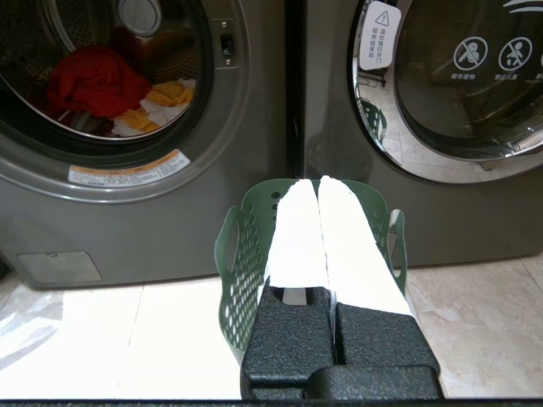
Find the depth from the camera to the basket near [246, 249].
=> Approx. 721 mm.
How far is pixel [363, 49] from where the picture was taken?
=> Approx. 566 mm.
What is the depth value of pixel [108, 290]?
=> Approx. 930 mm.
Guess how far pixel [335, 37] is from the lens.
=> Approx. 569 mm.
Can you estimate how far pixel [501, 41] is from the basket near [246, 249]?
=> Approx. 563 mm.
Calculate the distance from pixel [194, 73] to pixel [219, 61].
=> Approx. 444 mm.
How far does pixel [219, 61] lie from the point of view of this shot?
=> Approx. 634 mm.
